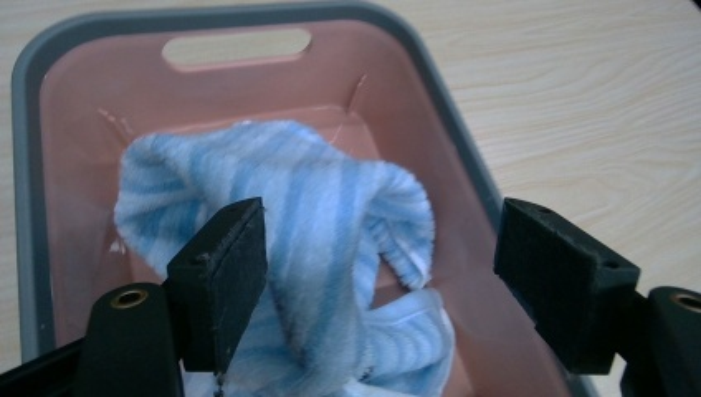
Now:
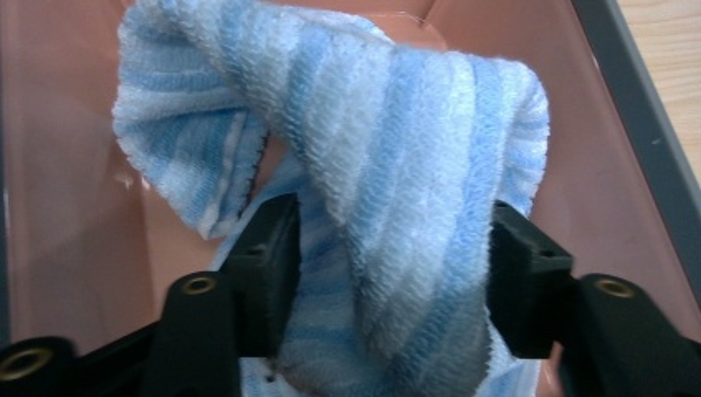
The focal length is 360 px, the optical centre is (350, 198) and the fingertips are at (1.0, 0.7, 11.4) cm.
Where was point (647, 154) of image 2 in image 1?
[487, 206]
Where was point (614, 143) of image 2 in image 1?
[469, 199]
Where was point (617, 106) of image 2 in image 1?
[467, 174]
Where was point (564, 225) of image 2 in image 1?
[462, 256]
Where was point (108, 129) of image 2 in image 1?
[109, 220]
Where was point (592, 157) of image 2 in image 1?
[461, 209]
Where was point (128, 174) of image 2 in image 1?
[123, 252]
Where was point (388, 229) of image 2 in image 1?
[289, 276]
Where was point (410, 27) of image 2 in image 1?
[337, 116]
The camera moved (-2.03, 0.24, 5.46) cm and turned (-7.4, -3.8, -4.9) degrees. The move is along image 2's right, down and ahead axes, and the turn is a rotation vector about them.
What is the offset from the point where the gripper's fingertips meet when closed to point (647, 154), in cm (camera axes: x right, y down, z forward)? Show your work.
Match in image 1: (487, 206)
Lens distortion: small
Without the rotation = (487, 206) rotated by (7.4, 3.8, 4.9) degrees = (516, 172)
Parallax in x = 516 − 647 = -131 px
Pixels from centre = 516 − 350 = 166 px
Depth = (focal length × move right − pixels from centre × move ahead) / parallax = (360 × (-2.03) − 166 × 5.46) / (-131) = (-730.8 − 906.36) / (-131) = -1637.16 / (-131) = 12.5 cm
Right of the camera = (x − centre x) × depth / focal length = (647 − 350) × 12.5 / 360 = 10.3 cm
Down from the camera = (y − centre y) × depth / focal length = (154 − 198) × 12.5 / 360 = -1.5 cm
Offset = (right, down, depth) − fingertips = (10.3, -1.5, 12.5) − (1.0, 0.7, 11.4) = (9.3, -2.2, 1.1) cm
Between the fingers? no
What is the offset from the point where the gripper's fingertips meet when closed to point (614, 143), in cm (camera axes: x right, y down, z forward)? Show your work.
Match in image 1: (469, 199)
Lens distortion: small
Without the rotation = (469, 199) rotated by (7.4, 3.8, 4.9) degrees = (498, 163)
Parallax in x = 498 − 614 = -116 px
Pixels from centre = 498 − 350 = 148 px
Depth = (focal length × move right − pixels from centre × move ahead) / parallax = (360 × (-2.03) − 148 × 5.46) / (-116) = (-730.8 − 808.08) / (-116) = -1538.88 / (-116) = 13.3 cm
Right of the camera = (x − centre x) × depth / focal length = (614 − 350) × 13.3 / 360 = 9.8 cm
Down from the camera = (y − centre y) × depth / focal length = (143 − 198) × 13.3 / 360 = -2.0 cm
Offset = (right, down, depth) − fingertips = (9.8, -2.0, 13.3) − (1.0, 0.7, 11.4) = (8.8, -2.7, 1.9) cm
Between the fingers? no
